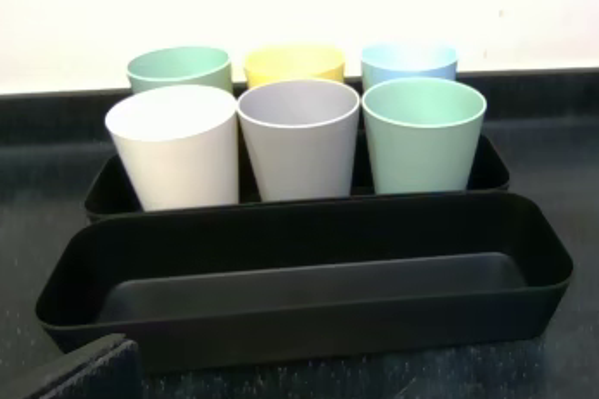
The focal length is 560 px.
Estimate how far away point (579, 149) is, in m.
0.476
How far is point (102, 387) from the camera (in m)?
0.087
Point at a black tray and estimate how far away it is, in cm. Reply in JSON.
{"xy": [273, 282], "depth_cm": 32.8}
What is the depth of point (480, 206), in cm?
33.0
